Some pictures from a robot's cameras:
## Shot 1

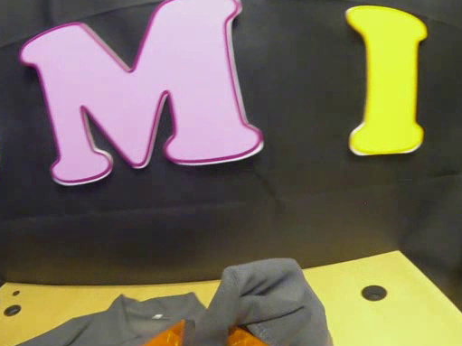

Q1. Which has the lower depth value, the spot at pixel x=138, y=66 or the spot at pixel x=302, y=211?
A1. the spot at pixel x=138, y=66

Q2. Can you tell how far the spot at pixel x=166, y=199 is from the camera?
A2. about 47.0 cm

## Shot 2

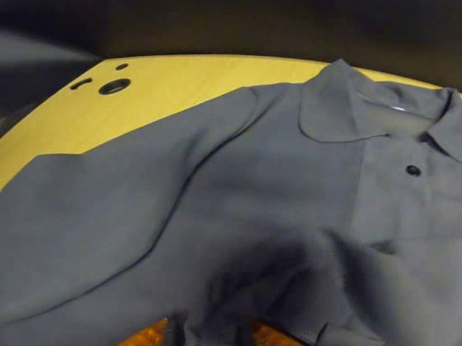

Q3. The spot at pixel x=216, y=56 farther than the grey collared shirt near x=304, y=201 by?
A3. about 24.0 cm

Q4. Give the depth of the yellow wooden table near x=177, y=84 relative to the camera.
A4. about 38.8 cm

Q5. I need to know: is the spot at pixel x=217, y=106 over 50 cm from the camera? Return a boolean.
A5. false

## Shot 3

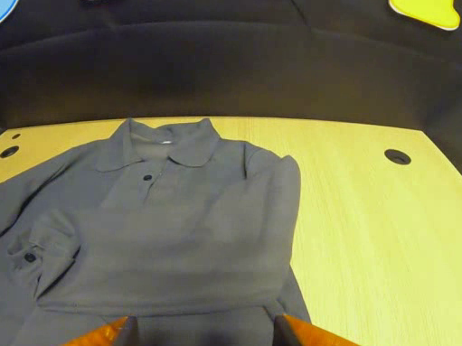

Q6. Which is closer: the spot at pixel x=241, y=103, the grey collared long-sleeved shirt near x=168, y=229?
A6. the grey collared long-sleeved shirt near x=168, y=229

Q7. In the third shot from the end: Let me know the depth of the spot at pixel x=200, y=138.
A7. about 42.7 cm

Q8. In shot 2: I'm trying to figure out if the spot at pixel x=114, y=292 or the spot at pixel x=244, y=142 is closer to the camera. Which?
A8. the spot at pixel x=114, y=292

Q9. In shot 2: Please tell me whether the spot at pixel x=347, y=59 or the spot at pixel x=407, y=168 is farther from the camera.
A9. the spot at pixel x=347, y=59

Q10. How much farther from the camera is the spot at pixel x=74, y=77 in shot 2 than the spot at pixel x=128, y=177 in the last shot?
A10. 8.8 cm

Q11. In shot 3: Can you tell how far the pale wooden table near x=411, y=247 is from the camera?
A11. about 30.3 cm

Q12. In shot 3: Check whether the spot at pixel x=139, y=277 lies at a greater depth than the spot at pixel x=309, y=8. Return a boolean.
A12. false

